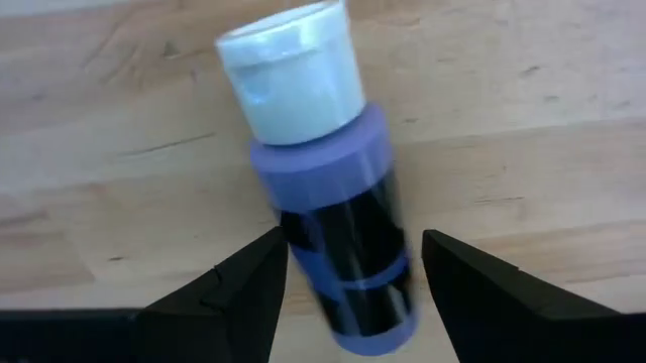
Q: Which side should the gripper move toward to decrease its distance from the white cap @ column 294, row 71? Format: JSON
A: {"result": "left"}
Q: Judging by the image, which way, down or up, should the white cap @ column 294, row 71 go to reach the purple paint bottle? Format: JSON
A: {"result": "down"}
